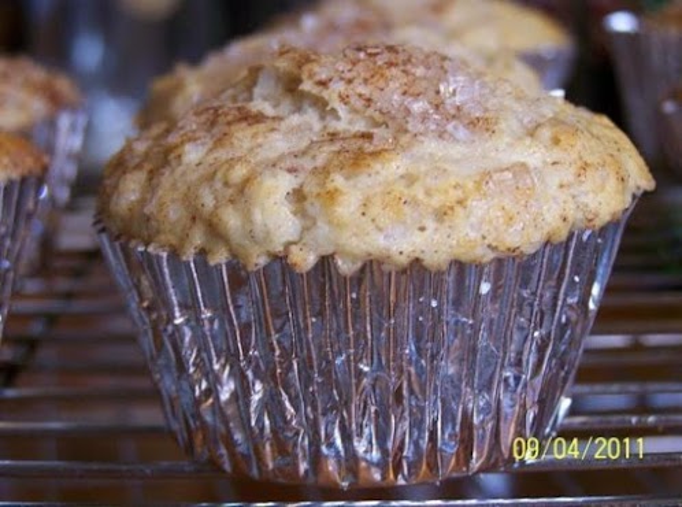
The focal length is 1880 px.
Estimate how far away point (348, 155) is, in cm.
24.0
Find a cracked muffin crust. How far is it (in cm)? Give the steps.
Pixel: (370, 165)
Edge pixels: (107, 173), (641, 161)
Size in the image = sqrt((641 - 107)**2 + (173 - 161)**2) = 534 px
Physical size ~ 6.9 cm
Depth = focal length * physical size / size in the image = 1880 * 6.9 / 534 = 24.3 cm
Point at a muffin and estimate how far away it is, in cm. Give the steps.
Pixel: (369, 263)
Edge pixels: (130, 300), (652, 185)
Size in the image = sqrt((652 - 130)**2 + (300 - 185)**2) = 535 px
Physical size ~ 7.0 cm
Depth = focal length * physical size / size in the image = 1880 * 7.0 / 535 = 24.6 cm
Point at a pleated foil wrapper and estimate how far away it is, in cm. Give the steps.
Pixel: (362, 358)
Edge pixels: (148, 362), (579, 354)
Size in the image = sqrt((579 - 148)**2 + (362 - 354)**2) = 431 px
Physical size ~ 5.7 cm
Depth = focal length * physical size / size in the image = 1880 * 5.7 / 431 = 24.9 cm
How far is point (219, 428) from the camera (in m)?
0.26
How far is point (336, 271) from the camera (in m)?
0.24
